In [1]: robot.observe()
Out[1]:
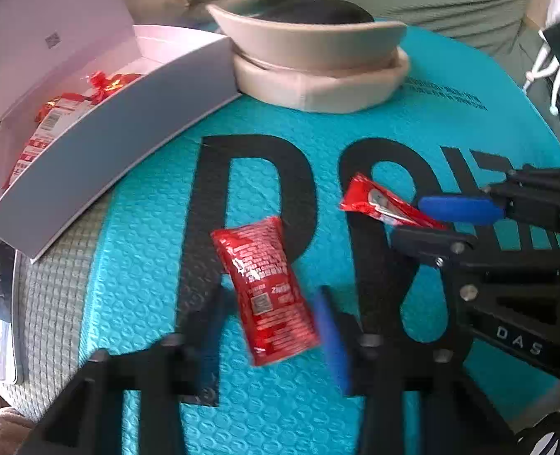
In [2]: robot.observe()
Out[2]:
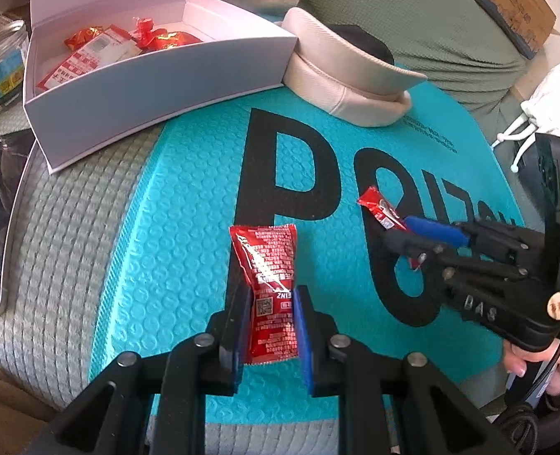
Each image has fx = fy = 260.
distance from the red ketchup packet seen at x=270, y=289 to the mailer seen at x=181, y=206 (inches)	3
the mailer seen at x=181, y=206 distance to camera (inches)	5
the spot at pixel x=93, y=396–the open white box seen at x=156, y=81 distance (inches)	7
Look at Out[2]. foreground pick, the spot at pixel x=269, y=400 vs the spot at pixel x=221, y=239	spot at pixel x=269, y=400
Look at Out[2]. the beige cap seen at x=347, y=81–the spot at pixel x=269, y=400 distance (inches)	9
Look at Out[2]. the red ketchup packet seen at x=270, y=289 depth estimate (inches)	5
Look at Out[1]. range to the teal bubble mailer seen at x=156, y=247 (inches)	5
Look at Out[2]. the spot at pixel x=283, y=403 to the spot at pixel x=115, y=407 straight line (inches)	3
